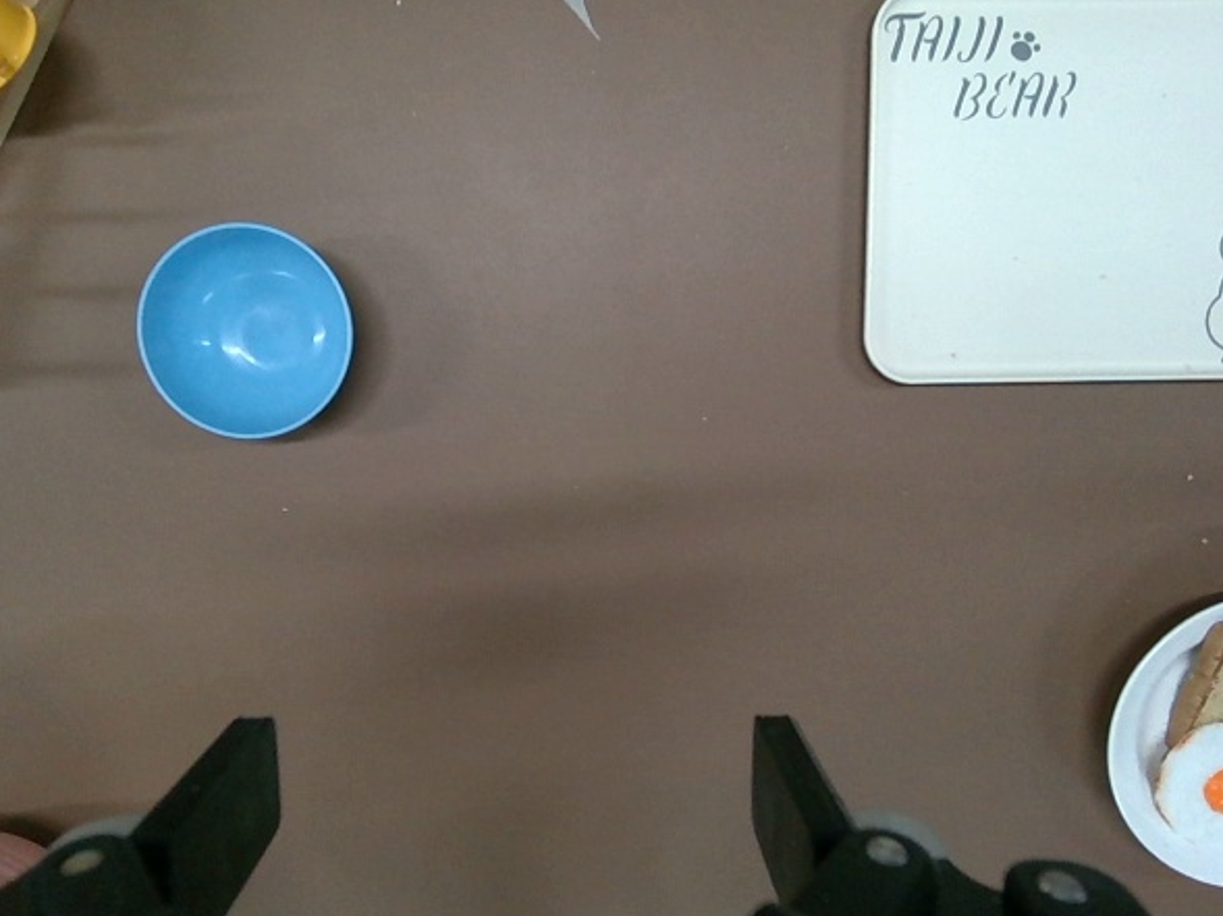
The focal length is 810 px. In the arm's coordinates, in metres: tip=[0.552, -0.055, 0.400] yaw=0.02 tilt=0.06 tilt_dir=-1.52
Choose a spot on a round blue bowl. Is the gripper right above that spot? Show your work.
Round blue bowl: pixel (246, 335)
Where the gripper would land: (553, 432)
Gap right in the picture ~ -0.205 m
Gap up in the picture ~ 0.071 m
Picture right, in the arm's axes = (cos(yaw), sin(yaw)) = (cos(0.02), sin(0.02)) = (1.000, 0.020)
Picture up, in the arm's axes = (-sin(yaw), cos(yaw)) = (-0.020, 1.000)
Move = gap right * picture right + gap up * picture up = -0.205 * (1.000, 0.020) + 0.071 * (-0.020, 1.000) = (-0.206, 0.067) m
New position = tip + move = (0.552, -0.055) + (-0.206, 0.067) = (0.346, 0.012) m
Distance to move = sqrt((-0.206)**2 + 0.067**2) = 0.217 m
Lined up (within 0.02 m)? 0.217 >= 0.02, so no
